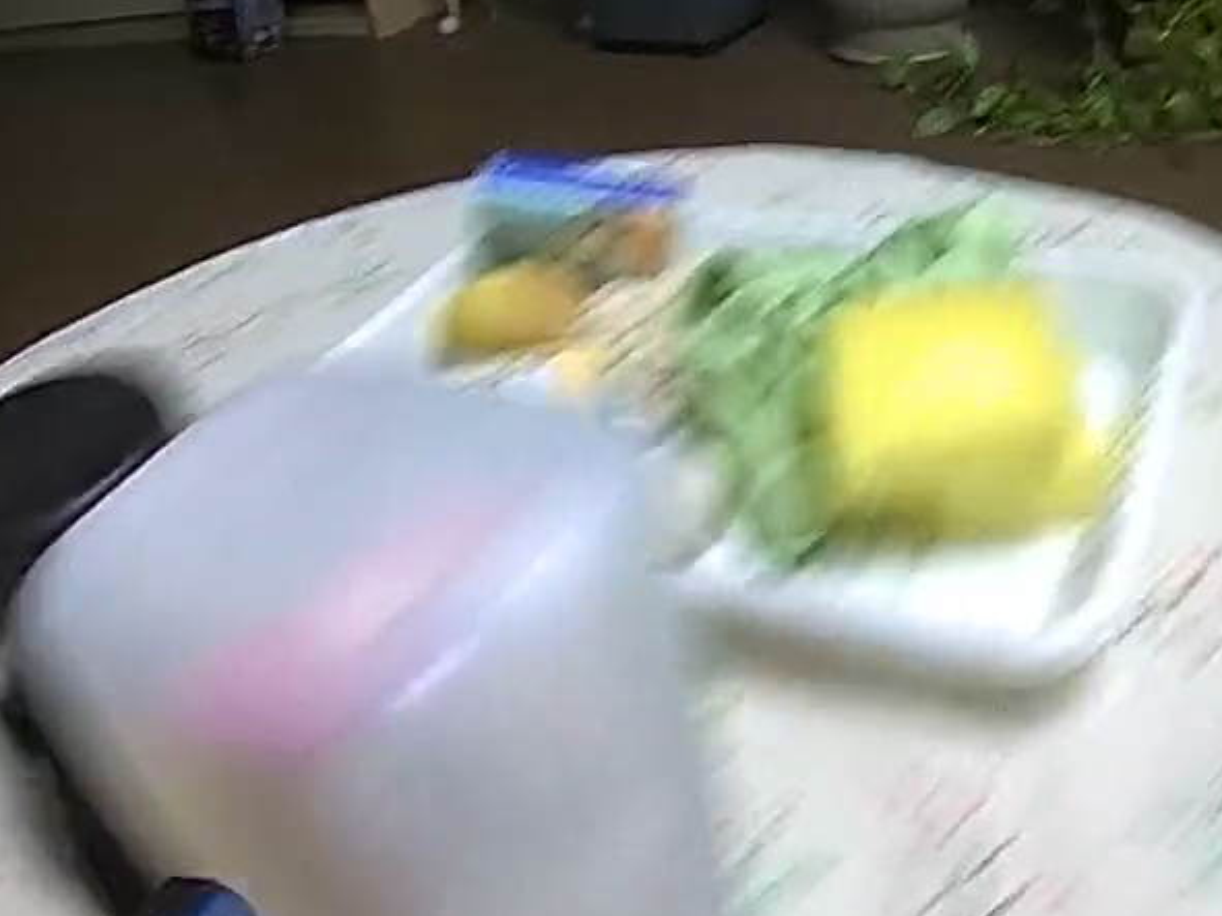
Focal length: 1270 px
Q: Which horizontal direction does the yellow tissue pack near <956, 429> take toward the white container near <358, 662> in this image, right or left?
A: left
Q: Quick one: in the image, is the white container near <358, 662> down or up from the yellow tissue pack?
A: down
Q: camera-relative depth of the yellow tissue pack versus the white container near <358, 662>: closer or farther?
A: farther
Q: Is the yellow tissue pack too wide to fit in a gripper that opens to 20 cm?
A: Nope.
